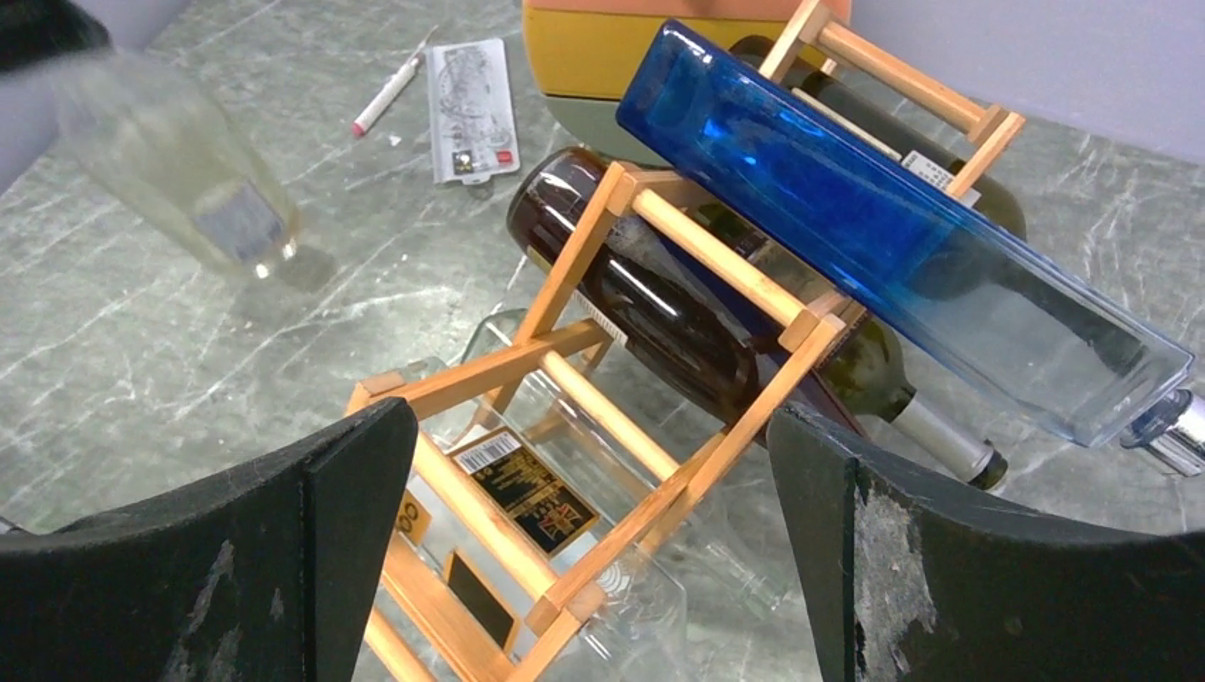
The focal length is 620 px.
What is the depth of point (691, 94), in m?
0.308
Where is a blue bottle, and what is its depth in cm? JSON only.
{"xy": [1043, 344], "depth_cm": 25.4}
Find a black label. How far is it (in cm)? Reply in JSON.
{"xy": [529, 490], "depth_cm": 30.2}
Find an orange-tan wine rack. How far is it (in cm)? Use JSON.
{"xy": [650, 192], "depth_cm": 29.1}
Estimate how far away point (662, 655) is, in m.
0.299
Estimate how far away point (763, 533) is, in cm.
45.1
